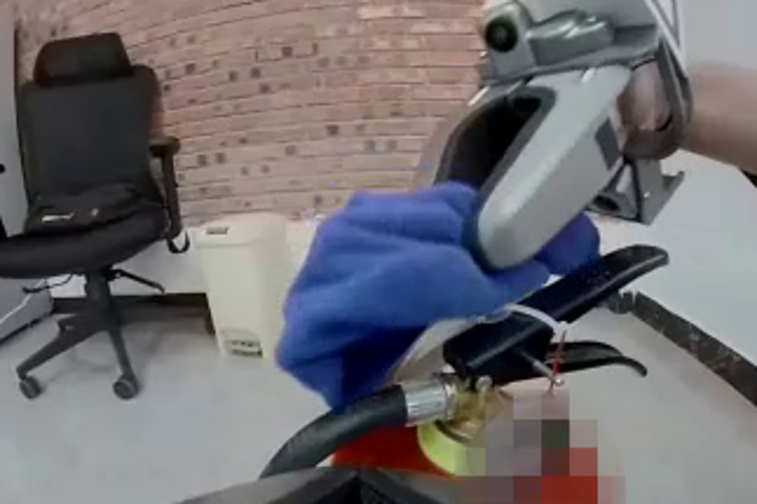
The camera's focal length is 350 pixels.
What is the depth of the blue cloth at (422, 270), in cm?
11.4
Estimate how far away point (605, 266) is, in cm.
12.6
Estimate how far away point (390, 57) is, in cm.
107.2
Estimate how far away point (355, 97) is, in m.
1.130
